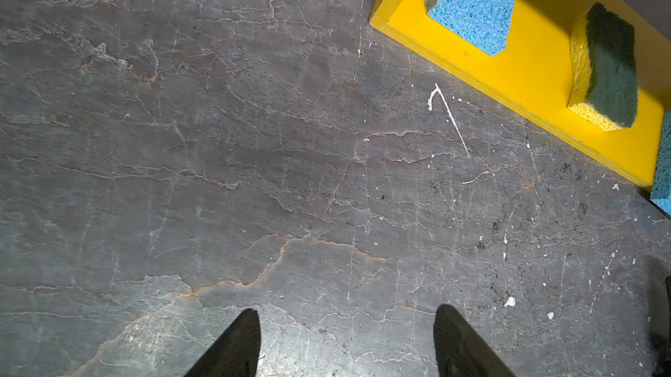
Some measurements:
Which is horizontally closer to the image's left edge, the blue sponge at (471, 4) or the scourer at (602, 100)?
the blue sponge
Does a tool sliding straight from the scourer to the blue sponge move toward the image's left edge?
yes
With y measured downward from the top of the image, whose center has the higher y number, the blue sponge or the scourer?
the scourer
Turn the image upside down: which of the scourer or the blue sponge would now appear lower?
the blue sponge
